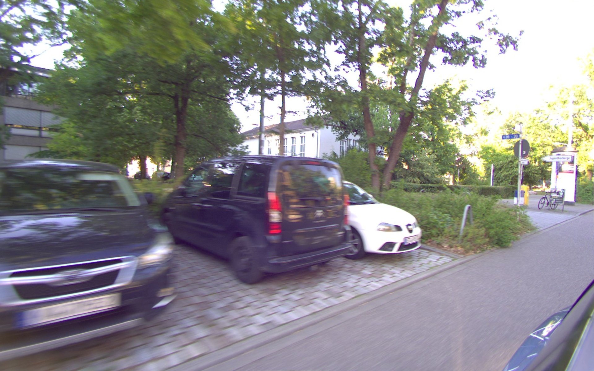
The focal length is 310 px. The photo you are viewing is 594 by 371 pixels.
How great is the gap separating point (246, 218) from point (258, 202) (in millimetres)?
329

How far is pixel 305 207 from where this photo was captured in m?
4.16

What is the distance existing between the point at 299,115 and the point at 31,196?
684 centimetres

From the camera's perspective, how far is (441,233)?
22.8 ft

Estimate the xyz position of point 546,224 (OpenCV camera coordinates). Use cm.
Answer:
(931, 150, 1130)

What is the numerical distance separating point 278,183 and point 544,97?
1512 inches

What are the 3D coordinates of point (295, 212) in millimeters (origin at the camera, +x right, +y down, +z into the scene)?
(32, 392, 4073)

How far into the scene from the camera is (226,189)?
463 centimetres

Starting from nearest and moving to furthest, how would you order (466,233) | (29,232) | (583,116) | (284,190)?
(29,232) → (284,190) → (466,233) → (583,116)

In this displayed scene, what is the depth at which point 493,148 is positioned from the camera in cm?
3170

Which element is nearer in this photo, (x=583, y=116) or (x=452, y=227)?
(x=452, y=227)

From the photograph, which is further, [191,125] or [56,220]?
[191,125]

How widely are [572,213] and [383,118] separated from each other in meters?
13.6

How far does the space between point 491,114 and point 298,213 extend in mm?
73528

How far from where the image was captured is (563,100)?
30.8 meters

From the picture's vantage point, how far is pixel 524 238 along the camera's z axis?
848cm

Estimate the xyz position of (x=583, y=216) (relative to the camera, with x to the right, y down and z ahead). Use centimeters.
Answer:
(1387, 160, 1468)

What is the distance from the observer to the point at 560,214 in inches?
593

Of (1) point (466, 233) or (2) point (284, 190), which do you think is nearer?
(2) point (284, 190)

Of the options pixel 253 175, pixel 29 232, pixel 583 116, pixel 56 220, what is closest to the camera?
pixel 29 232

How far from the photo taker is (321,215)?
14.4 ft

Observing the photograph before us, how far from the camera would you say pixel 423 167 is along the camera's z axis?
29349 millimetres

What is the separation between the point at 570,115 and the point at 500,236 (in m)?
31.8
